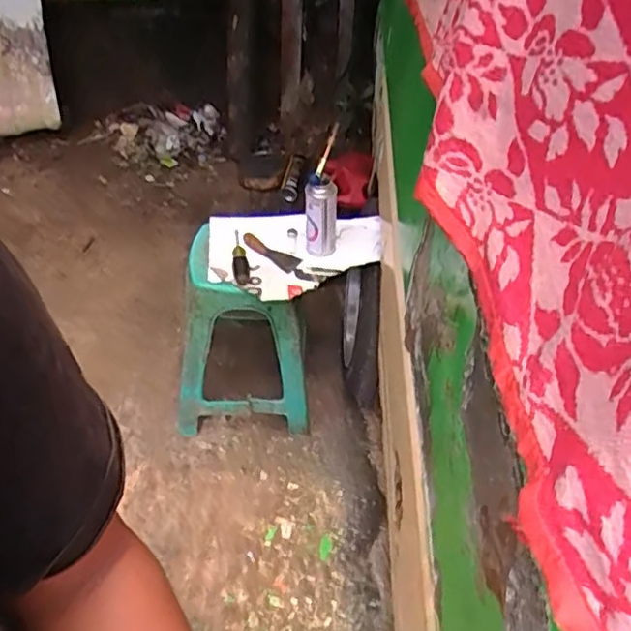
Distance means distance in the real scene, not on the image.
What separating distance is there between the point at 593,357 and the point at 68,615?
1.242 feet

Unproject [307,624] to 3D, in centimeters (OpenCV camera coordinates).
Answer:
(-1.6, 61.9, 128.3)

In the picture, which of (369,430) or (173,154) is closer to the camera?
(369,430)

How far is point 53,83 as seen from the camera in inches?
91.40

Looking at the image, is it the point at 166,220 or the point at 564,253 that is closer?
the point at 564,253

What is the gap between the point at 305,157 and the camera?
7.210 ft

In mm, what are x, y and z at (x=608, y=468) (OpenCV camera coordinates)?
(176, 92, 385)

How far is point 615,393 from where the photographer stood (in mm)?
409

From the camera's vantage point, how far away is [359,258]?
1383mm

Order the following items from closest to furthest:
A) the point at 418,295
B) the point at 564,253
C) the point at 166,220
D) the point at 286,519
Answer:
the point at 564,253 → the point at 418,295 → the point at 286,519 → the point at 166,220

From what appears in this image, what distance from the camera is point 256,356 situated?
170.9 cm

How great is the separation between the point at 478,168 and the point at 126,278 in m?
1.551

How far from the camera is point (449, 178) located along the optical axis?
0.707m

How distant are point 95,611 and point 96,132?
7.408 ft

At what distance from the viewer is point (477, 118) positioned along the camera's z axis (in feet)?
2.200

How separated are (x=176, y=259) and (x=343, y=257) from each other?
788mm

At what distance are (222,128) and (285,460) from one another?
137.6 cm

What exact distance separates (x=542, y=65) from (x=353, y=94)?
5.346 ft

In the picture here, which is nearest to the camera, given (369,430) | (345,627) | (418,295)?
(418,295)

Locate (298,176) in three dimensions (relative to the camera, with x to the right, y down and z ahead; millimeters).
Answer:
(-59, -480, 2216)

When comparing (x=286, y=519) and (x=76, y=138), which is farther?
(x=76, y=138)

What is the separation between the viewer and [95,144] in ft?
7.702

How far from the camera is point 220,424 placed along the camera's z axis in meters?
1.600
